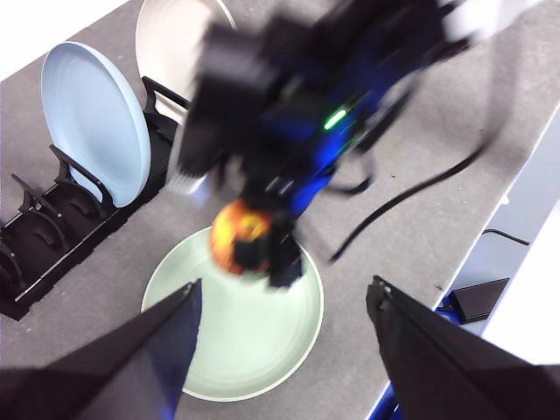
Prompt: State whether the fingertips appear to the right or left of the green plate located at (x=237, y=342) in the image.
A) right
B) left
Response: A

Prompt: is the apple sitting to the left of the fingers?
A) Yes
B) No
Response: A

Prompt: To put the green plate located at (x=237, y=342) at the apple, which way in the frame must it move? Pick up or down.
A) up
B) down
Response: A

